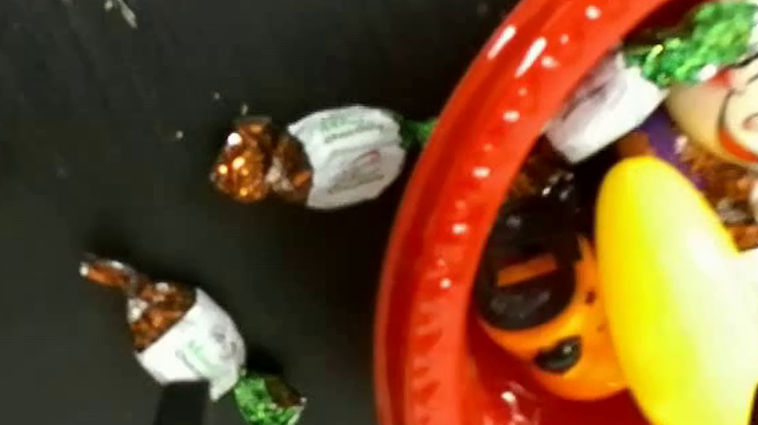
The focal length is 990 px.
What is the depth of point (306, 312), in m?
0.24
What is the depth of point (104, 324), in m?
0.23
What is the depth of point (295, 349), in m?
0.24
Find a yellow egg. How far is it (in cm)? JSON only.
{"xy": [687, 307], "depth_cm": 18.7}
